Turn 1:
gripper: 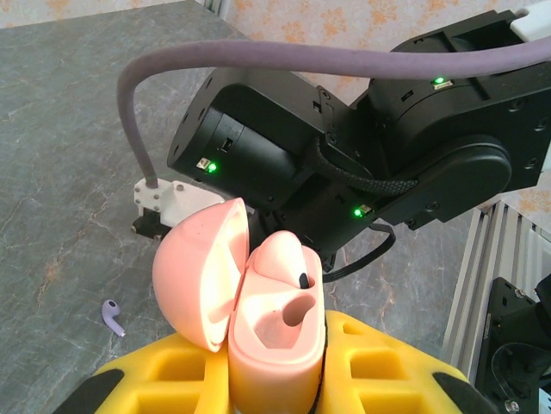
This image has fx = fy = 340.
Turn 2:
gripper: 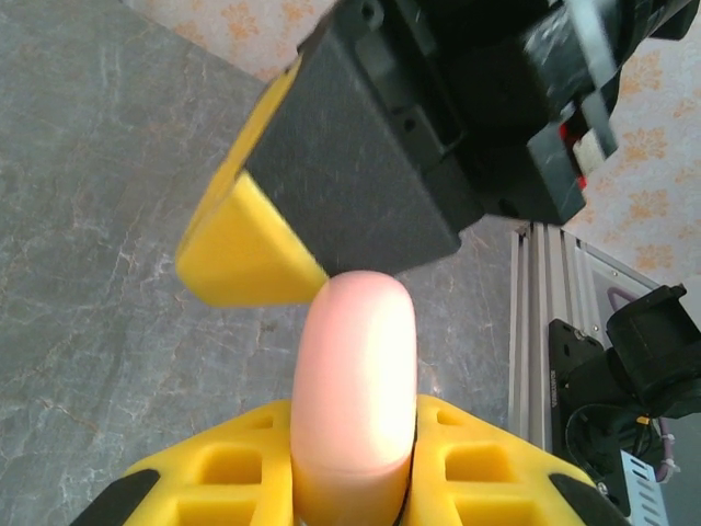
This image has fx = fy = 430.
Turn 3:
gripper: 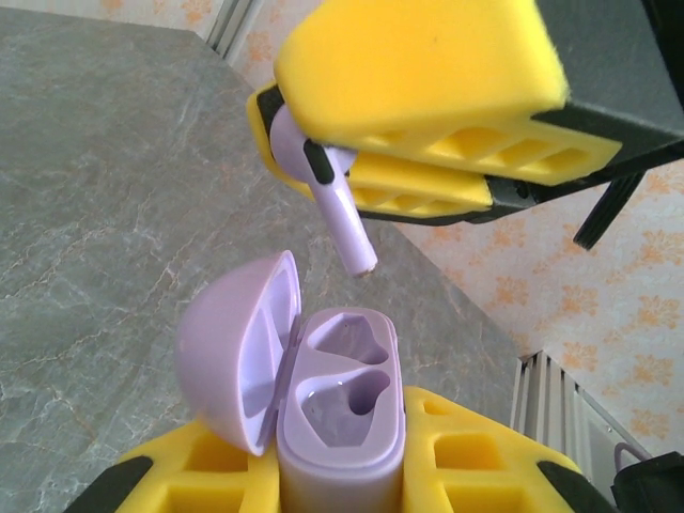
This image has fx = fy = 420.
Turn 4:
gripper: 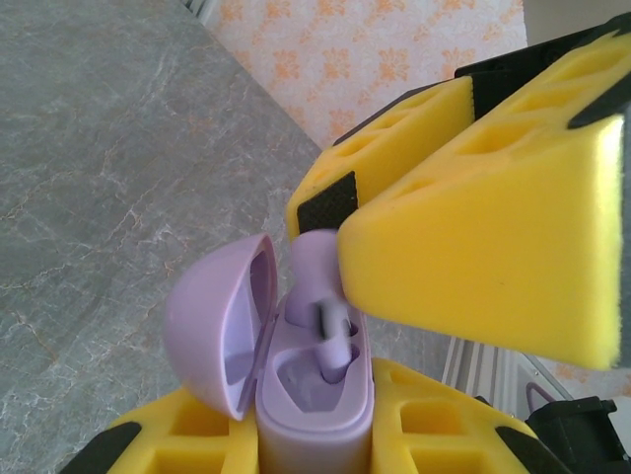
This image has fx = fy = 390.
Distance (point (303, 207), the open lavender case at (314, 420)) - 4.0 cm.
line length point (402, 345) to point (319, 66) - 46.0 cm.
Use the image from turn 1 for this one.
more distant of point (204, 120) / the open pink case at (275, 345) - Point (204, 120).
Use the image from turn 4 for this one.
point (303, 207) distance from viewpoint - 8.0 cm.
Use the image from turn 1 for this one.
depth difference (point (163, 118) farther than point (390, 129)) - 30.4 cm.
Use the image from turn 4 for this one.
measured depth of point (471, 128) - 6.6 cm.
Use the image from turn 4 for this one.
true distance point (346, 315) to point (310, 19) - 65.7 cm.
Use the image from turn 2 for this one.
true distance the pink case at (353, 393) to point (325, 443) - 0.8 cm.
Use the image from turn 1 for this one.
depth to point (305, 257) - 9.4 cm.
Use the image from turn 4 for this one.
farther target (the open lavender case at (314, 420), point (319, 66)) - Point (319, 66).
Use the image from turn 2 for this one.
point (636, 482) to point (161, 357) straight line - 43.9 cm.
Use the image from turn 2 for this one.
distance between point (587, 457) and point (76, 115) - 58.4 cm.
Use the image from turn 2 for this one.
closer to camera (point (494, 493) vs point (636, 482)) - Point (494, 493).
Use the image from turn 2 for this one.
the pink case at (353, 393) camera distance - 6.4 cm.
